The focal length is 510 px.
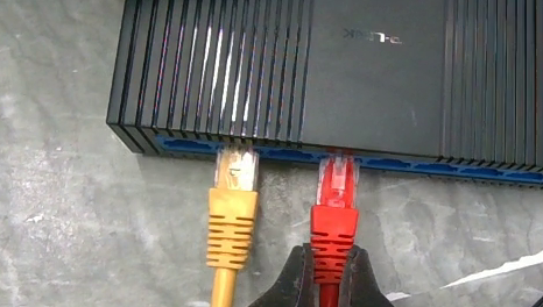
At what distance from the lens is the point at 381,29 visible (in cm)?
14.2

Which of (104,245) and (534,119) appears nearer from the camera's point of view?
(534,119)

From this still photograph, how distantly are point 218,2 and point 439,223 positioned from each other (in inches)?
3.76

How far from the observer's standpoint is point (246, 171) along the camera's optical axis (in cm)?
14.7

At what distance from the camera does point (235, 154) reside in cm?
14.7

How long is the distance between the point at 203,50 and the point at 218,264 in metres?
0.059

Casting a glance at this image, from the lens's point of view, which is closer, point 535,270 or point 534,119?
point 534,119

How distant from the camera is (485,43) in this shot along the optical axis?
140mm

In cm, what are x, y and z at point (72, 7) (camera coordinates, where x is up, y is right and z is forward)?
(4.6, -6.2, 17.8)

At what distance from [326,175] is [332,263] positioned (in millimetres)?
25

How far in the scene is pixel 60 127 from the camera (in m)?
0.170

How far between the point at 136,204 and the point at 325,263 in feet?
0.216

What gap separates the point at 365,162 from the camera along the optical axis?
0.145 metres

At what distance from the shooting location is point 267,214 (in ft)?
0.534

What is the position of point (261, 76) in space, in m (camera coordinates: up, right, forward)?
(0.021, -0.002, 0.141)

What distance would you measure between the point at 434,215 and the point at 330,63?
0.203 ft

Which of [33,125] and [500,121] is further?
[33,125]

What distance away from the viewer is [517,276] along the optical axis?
156 millimetres

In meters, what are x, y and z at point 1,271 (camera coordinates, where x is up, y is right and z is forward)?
(-0.036, -0.080, 0.162)

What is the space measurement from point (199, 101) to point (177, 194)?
0.123ft

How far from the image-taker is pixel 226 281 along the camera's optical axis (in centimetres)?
14.3
